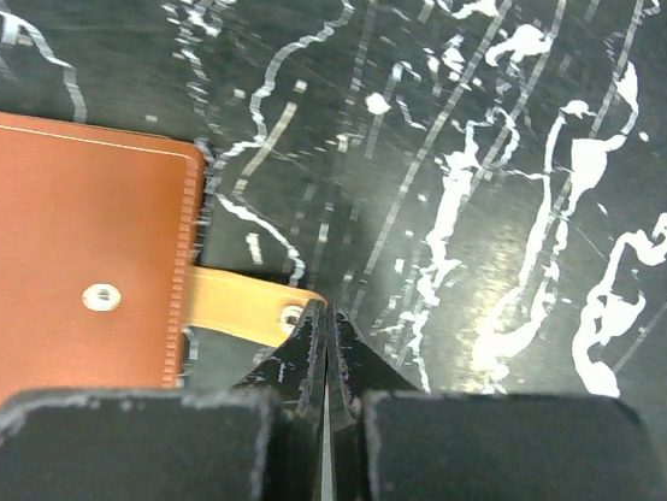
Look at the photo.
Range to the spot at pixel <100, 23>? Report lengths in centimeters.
Somewhere near 14.9 cm.
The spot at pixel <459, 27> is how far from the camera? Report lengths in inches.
I'd say 6.2 in.
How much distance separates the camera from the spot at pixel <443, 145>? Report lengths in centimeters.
About 16.5 cm.
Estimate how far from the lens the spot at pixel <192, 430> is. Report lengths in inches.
The camera is 1.3 in from the spot at pixel <192, 430>.
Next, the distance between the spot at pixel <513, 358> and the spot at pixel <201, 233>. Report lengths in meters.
About 0.126 m.
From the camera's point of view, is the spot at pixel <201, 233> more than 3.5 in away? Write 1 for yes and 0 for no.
1
